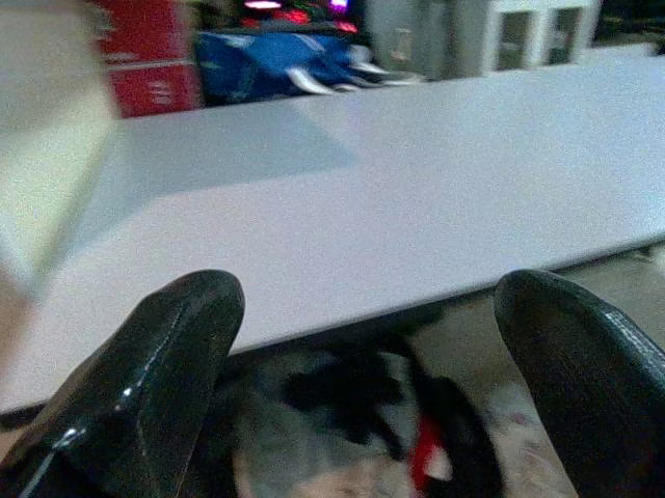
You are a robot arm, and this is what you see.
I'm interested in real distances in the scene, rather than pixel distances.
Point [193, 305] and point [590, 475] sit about seven centimetres from each other.
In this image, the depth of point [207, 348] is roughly eight centimetres.
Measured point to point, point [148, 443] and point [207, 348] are two centimetres apart.
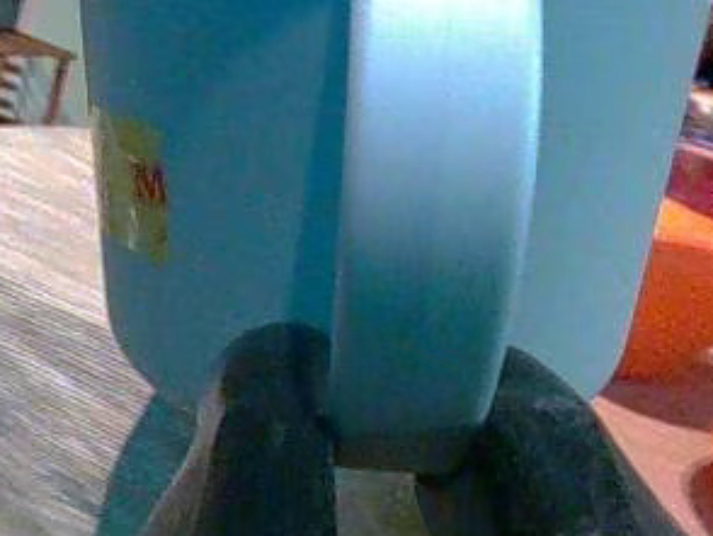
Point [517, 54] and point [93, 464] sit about nineteen centimetres from each other.
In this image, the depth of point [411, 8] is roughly seven centimetres.
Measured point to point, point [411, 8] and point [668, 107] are six centimetres apart.
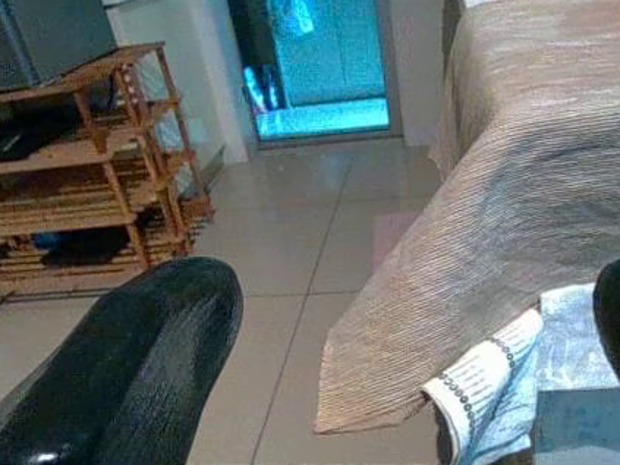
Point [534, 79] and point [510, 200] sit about seven centimetres from each other.
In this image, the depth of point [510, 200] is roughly twenty-five centimetres.
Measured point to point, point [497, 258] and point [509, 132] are six centimetres apart.
